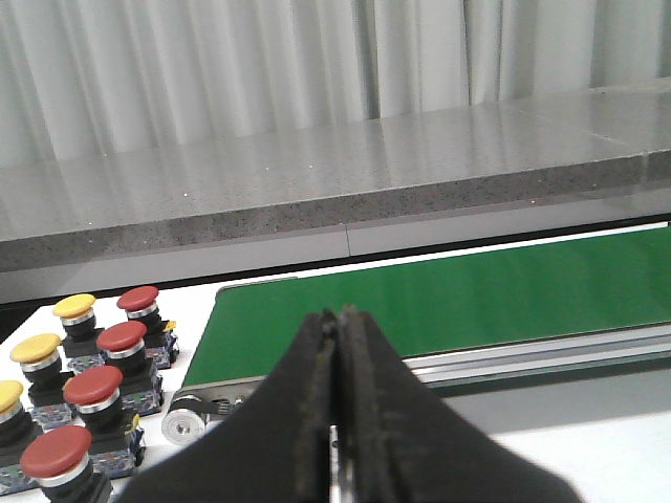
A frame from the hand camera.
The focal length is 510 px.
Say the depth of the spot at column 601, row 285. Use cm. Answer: approximately 39.8 centimeters
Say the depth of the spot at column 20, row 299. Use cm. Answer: approximately 68.1 centimeters
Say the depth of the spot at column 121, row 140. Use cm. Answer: approximately 122.6 centimeters
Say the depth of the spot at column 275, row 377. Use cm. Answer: approximately 8.2 centimeters
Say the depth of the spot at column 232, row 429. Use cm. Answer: approximately 6.7 centimeters
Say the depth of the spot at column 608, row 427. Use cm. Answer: approximately 35.6 centimeters
